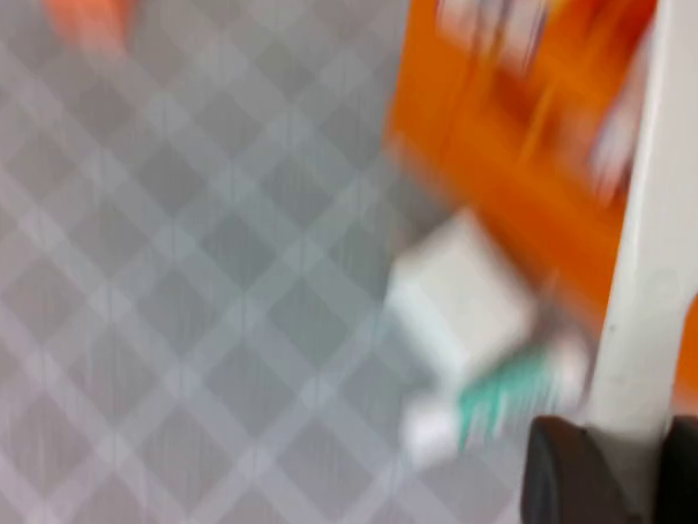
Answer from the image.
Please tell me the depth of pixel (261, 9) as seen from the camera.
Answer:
Pixel (261, 9) sits 39.6 cm from the camera.
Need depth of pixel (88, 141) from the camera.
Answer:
The camera sees pixel (88, 141) at a depth of 36.8 cm.
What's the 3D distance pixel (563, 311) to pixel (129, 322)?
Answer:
Pixel (563, 311) and pixel (129, 322) are 21.4 cm apart.
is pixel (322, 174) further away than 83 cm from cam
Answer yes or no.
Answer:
No
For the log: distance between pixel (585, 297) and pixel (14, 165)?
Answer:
Taking depth into account, pixel (585, 297) and pixel (14, 165) are 29.4 cm apart.
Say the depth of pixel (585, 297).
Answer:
The distance between the lens and pixel (585, 297) is 34.2 cm.
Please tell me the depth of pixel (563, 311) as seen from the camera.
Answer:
The camera is separated from pixel (563, 311) by 35.0 cm.
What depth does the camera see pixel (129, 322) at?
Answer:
From where the picture was taken, pixel (129, 322) is about 34.0 cm away.
